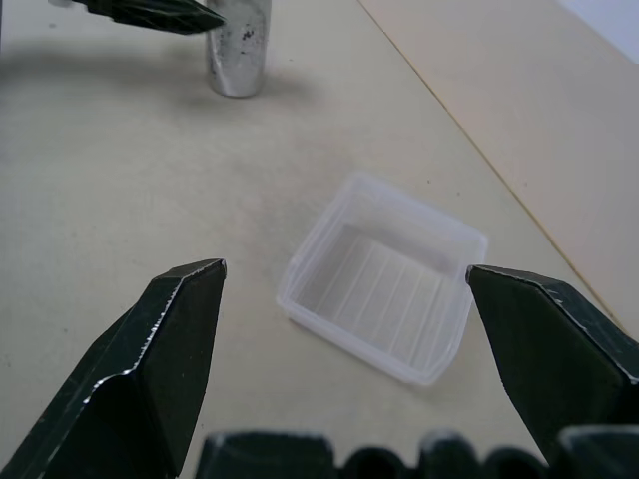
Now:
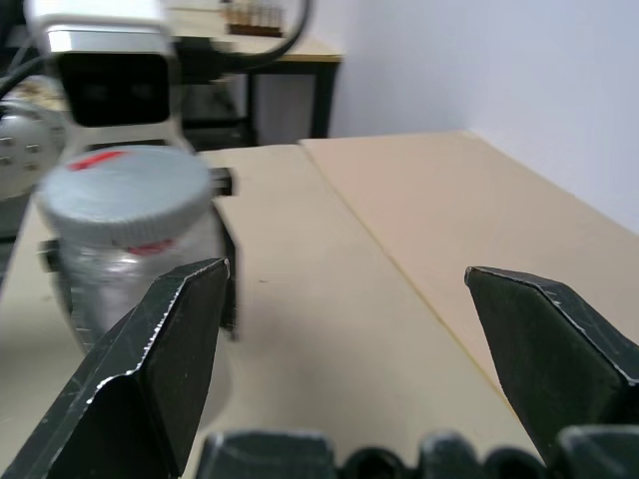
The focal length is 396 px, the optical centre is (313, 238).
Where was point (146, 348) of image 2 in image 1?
on the gripper
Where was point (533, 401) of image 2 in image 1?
on the gripper
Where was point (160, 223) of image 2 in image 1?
out of view
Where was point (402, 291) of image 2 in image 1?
[380, 70]
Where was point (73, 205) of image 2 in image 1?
out of view
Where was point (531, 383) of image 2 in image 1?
on the gripper
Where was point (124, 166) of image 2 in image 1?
out of view
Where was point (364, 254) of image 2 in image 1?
[346, 37]
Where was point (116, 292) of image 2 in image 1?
out of view
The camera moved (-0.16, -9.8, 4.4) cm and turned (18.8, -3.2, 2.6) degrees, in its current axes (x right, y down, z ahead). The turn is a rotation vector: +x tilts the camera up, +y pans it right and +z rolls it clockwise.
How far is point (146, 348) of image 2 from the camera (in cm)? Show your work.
Match in image 1: it moves with the camera, so can't triangulate
Estimated depth: about 6.0 cm
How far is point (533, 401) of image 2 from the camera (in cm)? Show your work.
Match in image 1: it moves with the camera, so can't triangulate
Estimated depth: about 7.5 cm
